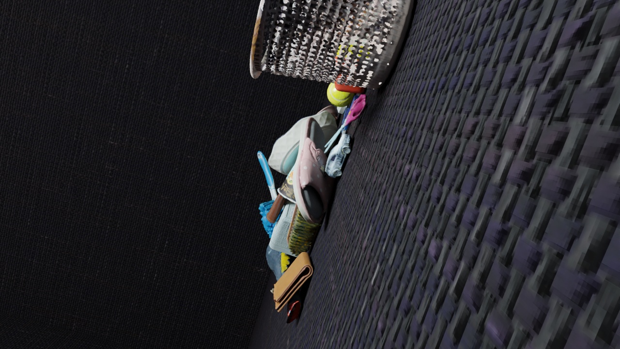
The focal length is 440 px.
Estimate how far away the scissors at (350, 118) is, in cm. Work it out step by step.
Opposite edges: (364, 93), (325, 153)
Actual size parallel to the image plane ≈ 13.3 cm
Size in the image = √((364 - 325)² + (153 - 93)²) = 72 px
Depth = focal length × actual size / size in the image = 440 × 13.3 / 72 = 81.3 cm
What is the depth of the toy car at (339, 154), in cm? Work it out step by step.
Opposite edges: (347, 133), (330, 177)
Actual size parallel to the image plane ≈ 8.7 cm
Size in the image = √((347 - 330)² + (177 - 133)²) = 47 px
Depth = focal length × actual size / size in the image = 440 × 8.7 / 47 = 81.4 cm
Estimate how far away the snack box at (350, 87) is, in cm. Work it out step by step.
Opposite edges: (338, 48), (364, 93)
Actual size parallel to the image plane ≈ 10.1 cm
Size in the image = √((364 - 338)² + (93 - 48)²) = 52 px
Depth = focal length × actual size / size in the image = 440 × 10.1 / 52 = 85.5 cm
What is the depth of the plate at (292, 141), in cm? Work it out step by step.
Opposite edges: (270, 167), (334, 115)
Actual size parallel to the image plane ≈ 20.8 cm
Size in the image = √((334 - 270)² + (167 - 115)²) = 82 px
Depth = focal length × actual size / size in the image = 440 × 20.8 / 82 = 111.6 cm
